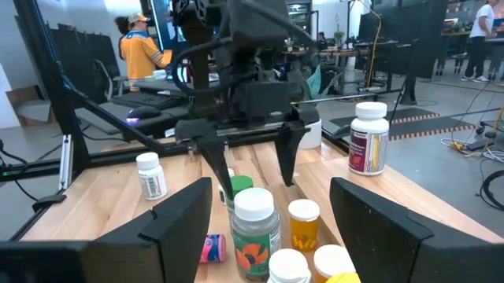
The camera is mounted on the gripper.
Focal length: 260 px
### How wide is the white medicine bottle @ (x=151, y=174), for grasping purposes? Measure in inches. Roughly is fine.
Best guess: 2 inches.

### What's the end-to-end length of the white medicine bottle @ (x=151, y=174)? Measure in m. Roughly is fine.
Maybe 0.10 meters.

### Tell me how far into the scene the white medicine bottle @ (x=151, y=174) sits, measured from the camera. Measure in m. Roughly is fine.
Close to 0.52 meters.

